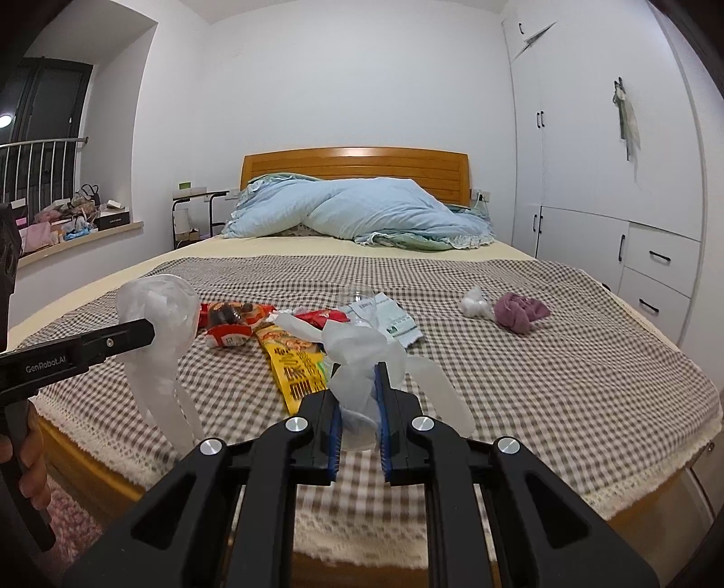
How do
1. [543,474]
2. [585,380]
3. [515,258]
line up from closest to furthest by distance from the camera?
[543,474]
[585,380]
[515,258]

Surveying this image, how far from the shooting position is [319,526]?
5.70 inches

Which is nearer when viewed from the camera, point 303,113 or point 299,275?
point 299,275

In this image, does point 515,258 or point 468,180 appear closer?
point 515,258

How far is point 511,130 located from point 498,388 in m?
2.32

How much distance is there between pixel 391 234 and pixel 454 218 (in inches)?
12.19

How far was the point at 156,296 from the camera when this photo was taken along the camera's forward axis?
150 mm

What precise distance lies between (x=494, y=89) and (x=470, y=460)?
101.76 inches

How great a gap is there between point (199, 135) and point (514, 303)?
2670 millimetres

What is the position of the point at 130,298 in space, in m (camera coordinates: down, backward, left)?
(-0.001, -0.141, 0.155)

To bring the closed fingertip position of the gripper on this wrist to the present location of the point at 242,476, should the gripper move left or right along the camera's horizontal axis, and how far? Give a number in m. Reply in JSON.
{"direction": "left", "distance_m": 0.033}

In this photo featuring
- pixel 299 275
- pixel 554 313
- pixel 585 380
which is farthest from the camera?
pixel 299 275

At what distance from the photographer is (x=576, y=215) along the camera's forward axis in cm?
114.6

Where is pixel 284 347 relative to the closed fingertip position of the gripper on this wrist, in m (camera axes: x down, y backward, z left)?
(0.019, -0.188, 0.090)

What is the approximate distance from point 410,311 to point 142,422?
0.46 metres

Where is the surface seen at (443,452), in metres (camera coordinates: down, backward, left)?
(0.040, -0.064, -0.022)

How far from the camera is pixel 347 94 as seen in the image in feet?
5.72

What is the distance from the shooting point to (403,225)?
3.714 ft

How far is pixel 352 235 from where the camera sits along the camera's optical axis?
1.26 m

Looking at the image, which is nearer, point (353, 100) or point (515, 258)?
point (515, 258)

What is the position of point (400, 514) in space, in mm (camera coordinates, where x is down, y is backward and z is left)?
(153, -155, -29)

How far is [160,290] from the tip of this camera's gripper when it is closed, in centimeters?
14.2

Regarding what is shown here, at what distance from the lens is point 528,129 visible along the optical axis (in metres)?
1.52

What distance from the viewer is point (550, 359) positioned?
33.6 cm

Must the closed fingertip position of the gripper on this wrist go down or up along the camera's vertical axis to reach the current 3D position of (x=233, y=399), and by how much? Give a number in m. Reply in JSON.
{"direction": "down", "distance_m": 0.067}

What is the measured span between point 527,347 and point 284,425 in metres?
0.42

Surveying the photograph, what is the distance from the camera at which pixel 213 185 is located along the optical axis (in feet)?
6.61
